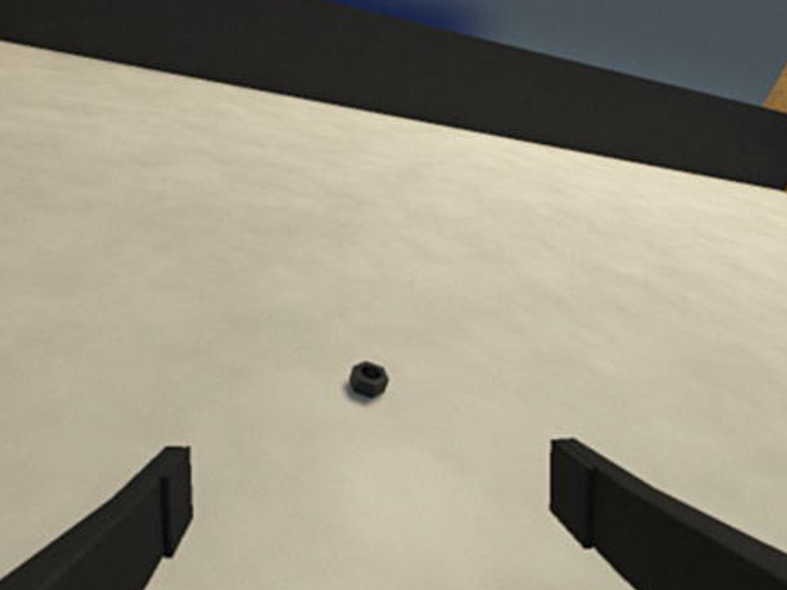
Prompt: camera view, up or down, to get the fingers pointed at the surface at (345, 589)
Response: down

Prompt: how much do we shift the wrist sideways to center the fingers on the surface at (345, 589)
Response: left 0.005 m

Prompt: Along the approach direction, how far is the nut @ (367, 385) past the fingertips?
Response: 0.116 m

